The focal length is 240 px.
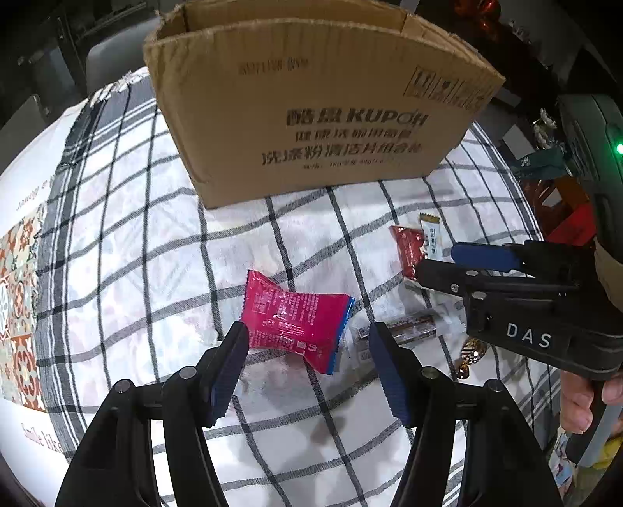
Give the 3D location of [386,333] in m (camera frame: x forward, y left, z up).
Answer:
(0.107, -0.037, -0.032)

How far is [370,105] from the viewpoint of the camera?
0.120m

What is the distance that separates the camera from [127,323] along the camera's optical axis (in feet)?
0.514

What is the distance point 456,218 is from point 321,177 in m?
0.158

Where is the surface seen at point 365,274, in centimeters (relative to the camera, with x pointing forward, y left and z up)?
(19.4, -4.6, -0.8)

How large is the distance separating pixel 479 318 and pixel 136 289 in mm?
234

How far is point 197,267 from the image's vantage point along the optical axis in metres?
0.179

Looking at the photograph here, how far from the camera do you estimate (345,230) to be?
0.203 meters

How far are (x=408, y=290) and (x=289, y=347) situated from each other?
0.114 m

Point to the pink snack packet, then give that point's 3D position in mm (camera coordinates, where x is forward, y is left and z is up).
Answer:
[295, 321], at (151, 8, -36)

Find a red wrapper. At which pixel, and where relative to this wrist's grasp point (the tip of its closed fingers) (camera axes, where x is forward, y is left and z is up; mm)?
[407,247], offset (59, -83, 50)

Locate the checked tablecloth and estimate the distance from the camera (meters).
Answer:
(129, 249), 0.175 meters

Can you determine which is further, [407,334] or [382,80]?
[407,334]

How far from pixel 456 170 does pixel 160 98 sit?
1.042ft

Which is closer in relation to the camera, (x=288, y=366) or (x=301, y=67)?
(x=301, y=67)

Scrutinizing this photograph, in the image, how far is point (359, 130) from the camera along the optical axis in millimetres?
142

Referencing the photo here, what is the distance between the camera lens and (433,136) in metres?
0.159

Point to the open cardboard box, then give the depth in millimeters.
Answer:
(311, 116), 122 millimeters

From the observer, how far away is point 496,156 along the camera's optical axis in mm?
281

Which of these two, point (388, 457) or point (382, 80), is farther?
point (388, 457)

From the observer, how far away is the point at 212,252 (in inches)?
7.22
